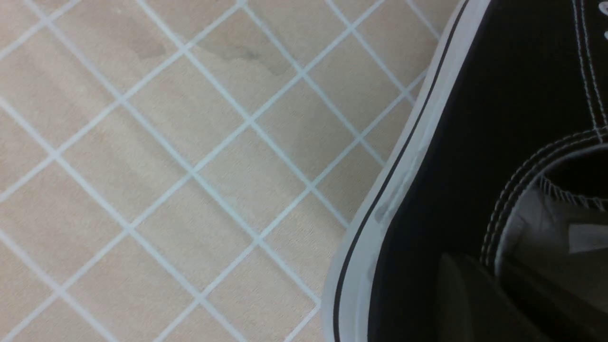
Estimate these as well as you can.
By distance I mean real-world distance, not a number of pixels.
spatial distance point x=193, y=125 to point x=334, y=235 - 3.7 inches
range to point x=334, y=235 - 9.2 inches
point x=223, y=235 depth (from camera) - 8.6 inches
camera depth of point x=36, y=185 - 7.8 inches
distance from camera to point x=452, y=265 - 4.2 inches
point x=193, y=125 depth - 8.6 inches
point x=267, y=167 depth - 9.0 inches
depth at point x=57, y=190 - 7.9 inches
